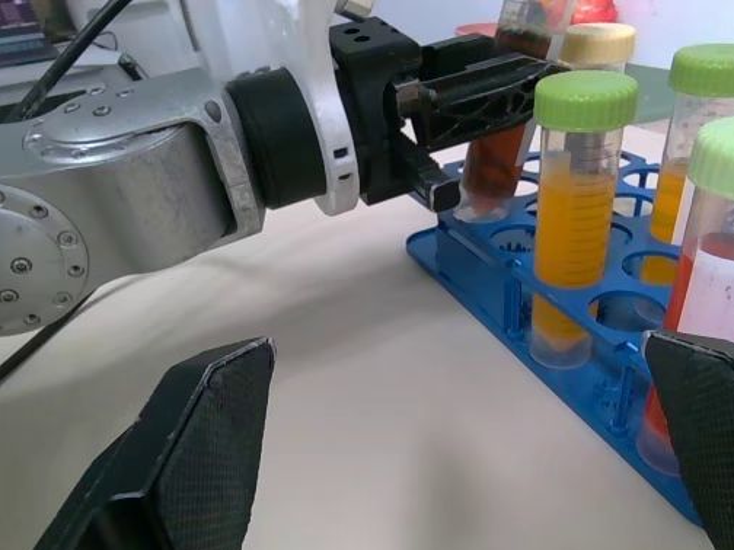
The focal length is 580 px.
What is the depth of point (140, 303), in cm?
32.2
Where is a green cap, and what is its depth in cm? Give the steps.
Location: (581, 101)
Endpoints: (535, 101), (637, 101)
Size in pixels = 637 − 535 = 102 px
Real size ≈ 3.2 cm
Depth = focal length × real size ÷ size in pixels = 580 × 3.2 ÷ 102 = 18.2 cm
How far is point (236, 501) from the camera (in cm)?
8.1
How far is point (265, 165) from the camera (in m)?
0.201
